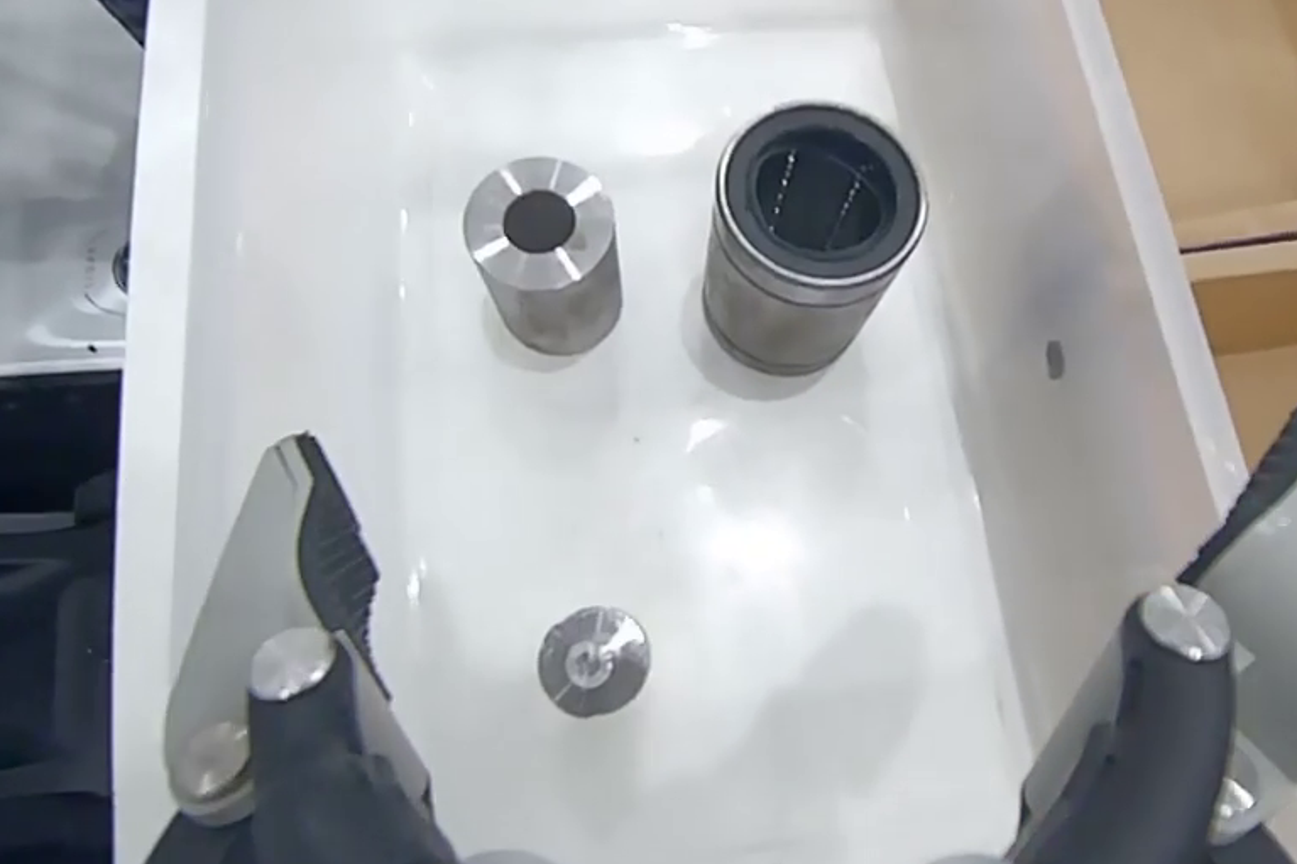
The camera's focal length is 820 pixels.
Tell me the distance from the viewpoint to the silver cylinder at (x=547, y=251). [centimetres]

20 cm

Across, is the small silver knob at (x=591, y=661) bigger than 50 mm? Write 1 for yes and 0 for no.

0

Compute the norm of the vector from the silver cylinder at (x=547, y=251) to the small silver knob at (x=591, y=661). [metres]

0.10 m

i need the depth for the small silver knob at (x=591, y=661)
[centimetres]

19 cm

